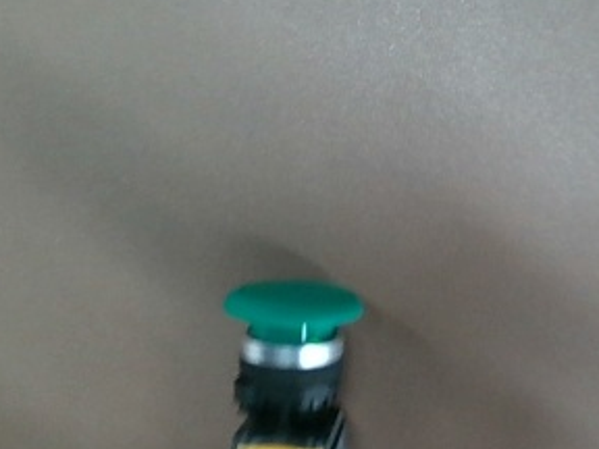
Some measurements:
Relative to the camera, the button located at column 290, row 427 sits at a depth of 0.220 metres.
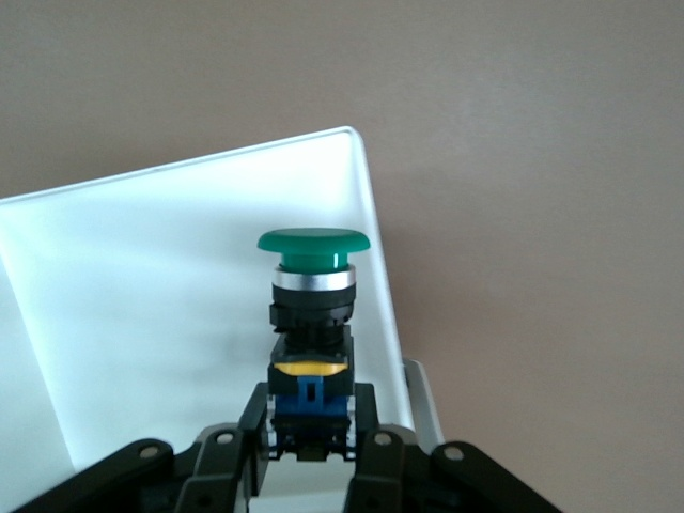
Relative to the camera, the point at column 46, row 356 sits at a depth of 0.294 metres.
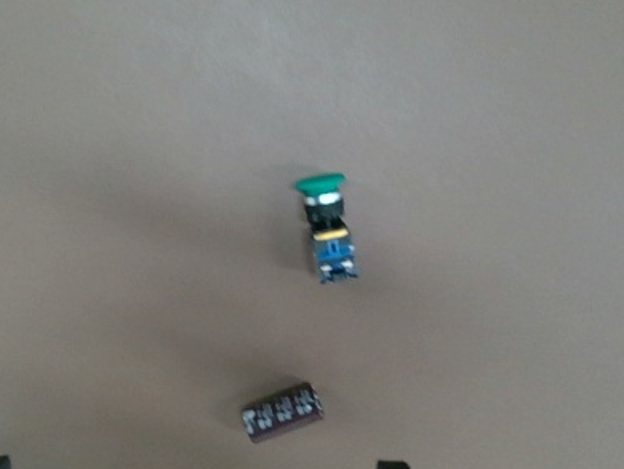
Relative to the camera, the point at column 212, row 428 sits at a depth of 0.516 metres.
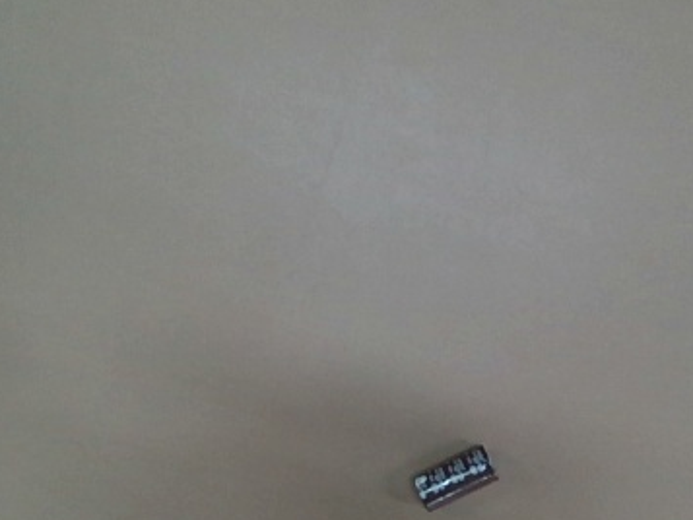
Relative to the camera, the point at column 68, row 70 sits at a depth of 0.610 metres.
